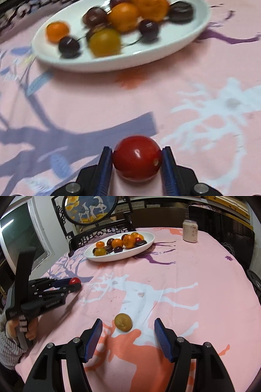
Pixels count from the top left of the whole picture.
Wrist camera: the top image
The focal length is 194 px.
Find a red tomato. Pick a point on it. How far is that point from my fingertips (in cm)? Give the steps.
Where the fingertips would meet: at (135, 152), depth ≈ 13.1 cm
Red tomato: at (137, 162), depth ≈ 10.8 cm
Forward = object depth − fingertip depth = 10.8 − 13.1 = -2.3 cm
Right of the fingertips ≈ 0.1 cm
Down from the fingertips ≈ 0.0 cm
Straight-line distance = √(forward² + right² + down²) = √((-2.3)² + 0.1² + 0.0²) = 2.3 cm
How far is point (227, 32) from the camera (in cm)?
24.2
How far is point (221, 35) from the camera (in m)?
0.240
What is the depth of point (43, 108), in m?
0.188
